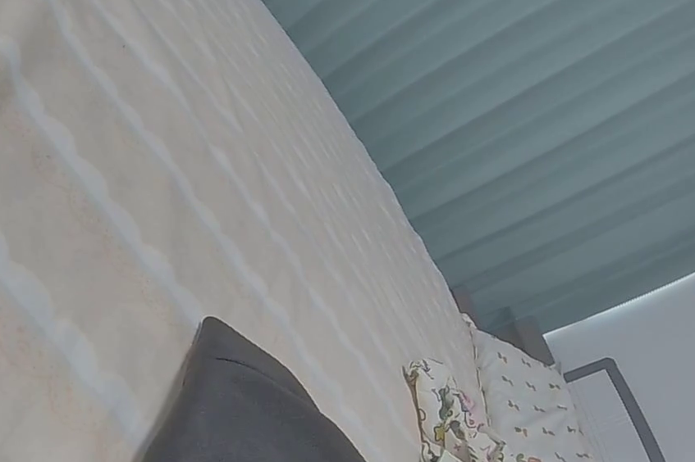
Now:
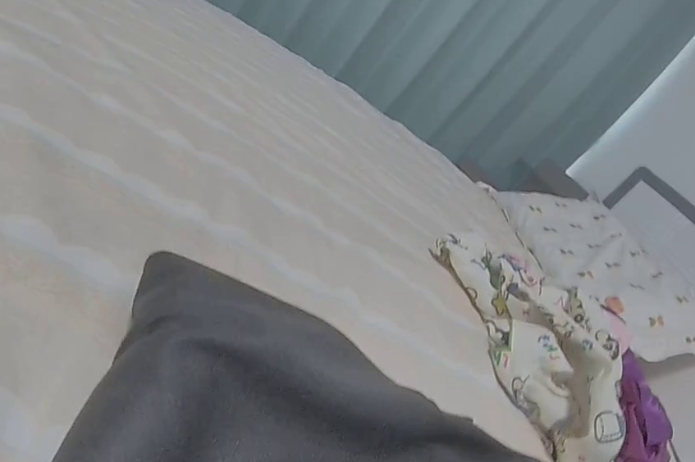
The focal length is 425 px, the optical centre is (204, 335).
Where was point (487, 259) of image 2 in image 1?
[444, 392]
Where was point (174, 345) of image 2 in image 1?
[248, 398]
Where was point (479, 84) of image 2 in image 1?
[501, 230]
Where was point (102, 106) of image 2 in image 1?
[218, 162]
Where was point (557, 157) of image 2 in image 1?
[540, 319]
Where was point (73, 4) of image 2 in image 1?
[210, 36]
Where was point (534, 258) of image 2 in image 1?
[483, 400]
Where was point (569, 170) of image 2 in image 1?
[545, 335]
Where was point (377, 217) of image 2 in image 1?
[374, 327]
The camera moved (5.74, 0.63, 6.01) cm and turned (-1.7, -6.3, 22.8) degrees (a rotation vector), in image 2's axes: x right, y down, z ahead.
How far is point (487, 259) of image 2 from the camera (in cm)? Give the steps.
Same point in image 1: (444, 392)
Lens distortion: too large to triangulate
Depth by eye: about 43.1 cm
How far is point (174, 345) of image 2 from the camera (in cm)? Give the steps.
Same point in image 1: (248, 398)
Lens distortion: small
Without the rotation = (248, 398) rotated by (1.7, 6.3, -22.8) degrees = (314, 355)
Disparity in x = 314 - 174 = 140 px
Pixels from centre = 314 - 204 = 110 px
Depth = (focal length * move right - pixels from centre * move ahead) / disparity = (425 * 5.74 - 110 * 6.01) / 140 = (2439.5 - 661.1) / 140 = 1778.4 / 140 = 12.7 cm
